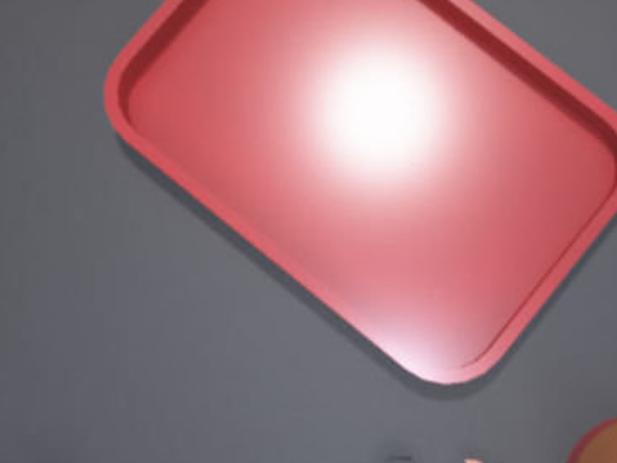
**How far is the tray at <373, 131> from me, looking through this camera? Write numbers in words.**
Twelve inches

**How far is point <602, 131> from me, looking through this camera? Write numbers in words.**
Twelve inches

**How far is point <584, 203> from me, looking through this camera? Write numbers in words.**
Twelve inches

